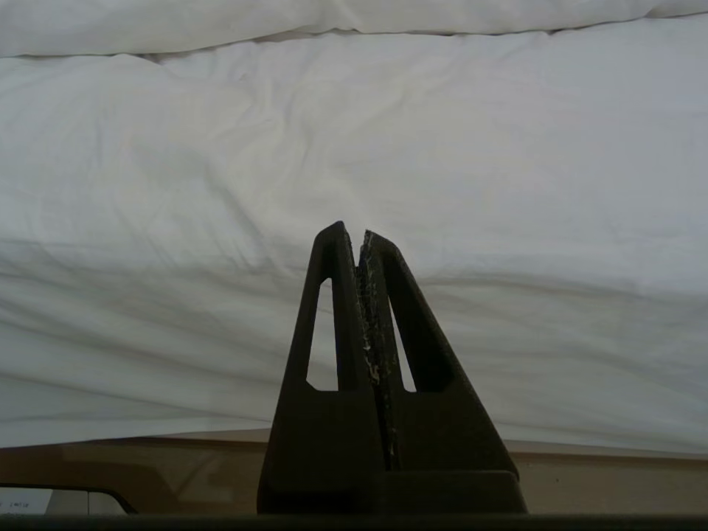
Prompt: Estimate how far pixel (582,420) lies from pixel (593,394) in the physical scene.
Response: 29 mm

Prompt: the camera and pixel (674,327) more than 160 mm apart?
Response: yep

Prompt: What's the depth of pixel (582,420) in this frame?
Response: 412 mm

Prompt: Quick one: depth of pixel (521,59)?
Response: 419 mm

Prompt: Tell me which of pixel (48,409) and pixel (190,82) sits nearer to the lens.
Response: pixel (190,82)

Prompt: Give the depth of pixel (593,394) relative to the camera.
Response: 398 mm

